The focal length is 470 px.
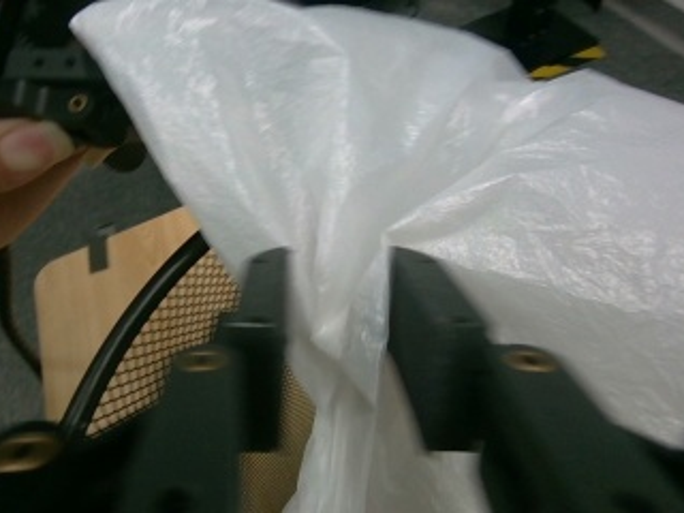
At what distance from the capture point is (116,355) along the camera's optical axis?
0.396 feet

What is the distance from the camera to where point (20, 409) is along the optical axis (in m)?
1.013

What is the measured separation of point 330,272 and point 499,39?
5.315 ft

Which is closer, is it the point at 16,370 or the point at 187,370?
the point at 187,370

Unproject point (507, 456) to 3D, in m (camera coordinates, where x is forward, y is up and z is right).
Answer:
(0.063, -0.026, 0.022)

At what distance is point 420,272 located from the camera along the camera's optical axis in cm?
9.3

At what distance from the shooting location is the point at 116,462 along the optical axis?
61 millimetres

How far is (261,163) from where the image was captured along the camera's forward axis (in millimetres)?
129

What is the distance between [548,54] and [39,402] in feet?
5.528

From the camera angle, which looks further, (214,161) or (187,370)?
(214,161)

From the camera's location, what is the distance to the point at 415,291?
0.087 m

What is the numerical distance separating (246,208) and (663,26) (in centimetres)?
179.2

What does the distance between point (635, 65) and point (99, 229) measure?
63.49 inches

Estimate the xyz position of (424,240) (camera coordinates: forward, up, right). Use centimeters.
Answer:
(12.5, 0.4, 2.1)

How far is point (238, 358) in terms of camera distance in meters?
0.071

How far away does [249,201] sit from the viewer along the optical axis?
12.2 cm

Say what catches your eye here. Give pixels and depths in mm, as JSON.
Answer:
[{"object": "bag", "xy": [330, 321], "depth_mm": 114}]
